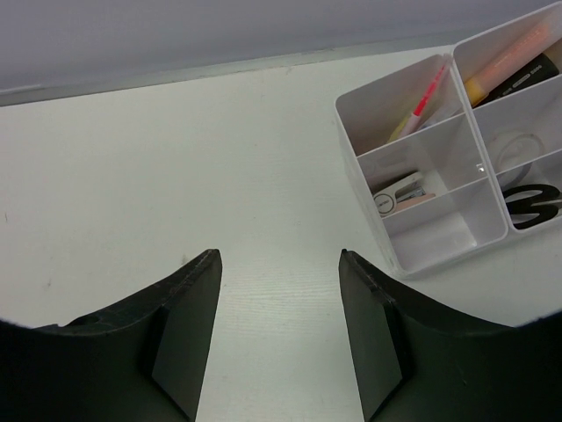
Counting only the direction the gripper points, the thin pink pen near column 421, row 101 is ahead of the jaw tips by 17.9 centimeters.
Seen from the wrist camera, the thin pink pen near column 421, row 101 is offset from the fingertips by 12.1 centimeters right.
